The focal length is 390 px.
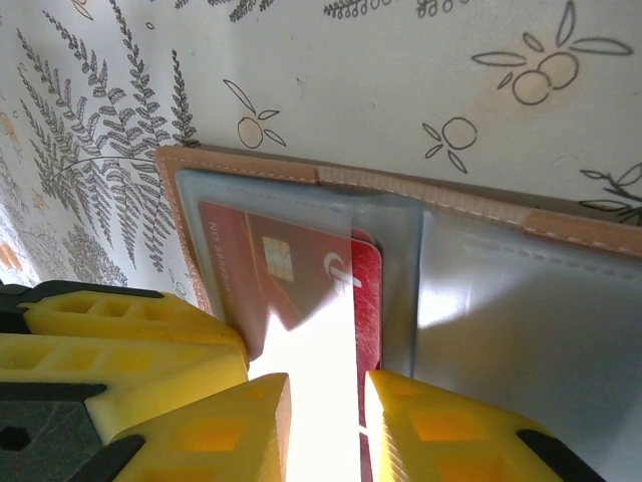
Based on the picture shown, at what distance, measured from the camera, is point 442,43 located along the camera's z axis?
6.3 cm

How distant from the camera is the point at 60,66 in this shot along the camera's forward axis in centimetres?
14.0

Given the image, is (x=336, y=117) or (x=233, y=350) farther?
(x=233, y=350)

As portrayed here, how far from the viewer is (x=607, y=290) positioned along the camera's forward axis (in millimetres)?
58

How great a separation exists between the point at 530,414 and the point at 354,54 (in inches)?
2.96

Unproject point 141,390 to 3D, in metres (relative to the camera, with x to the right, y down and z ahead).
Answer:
(-0.041, 0.034, 0.088)

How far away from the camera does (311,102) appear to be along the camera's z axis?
3.26 inches

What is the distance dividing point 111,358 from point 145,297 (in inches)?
1.50

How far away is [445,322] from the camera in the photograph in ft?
0.251

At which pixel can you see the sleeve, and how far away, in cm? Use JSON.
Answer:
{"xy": [400, 291], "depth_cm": 7.8}

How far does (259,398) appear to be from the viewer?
0.077 metres

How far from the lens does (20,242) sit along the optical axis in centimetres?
29.7

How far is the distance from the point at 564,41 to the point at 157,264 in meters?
0.156

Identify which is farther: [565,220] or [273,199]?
[273,199]

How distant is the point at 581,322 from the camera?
0.202 feet

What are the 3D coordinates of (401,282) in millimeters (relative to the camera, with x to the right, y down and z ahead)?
(15, 8, 77)

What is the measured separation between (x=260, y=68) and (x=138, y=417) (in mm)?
82
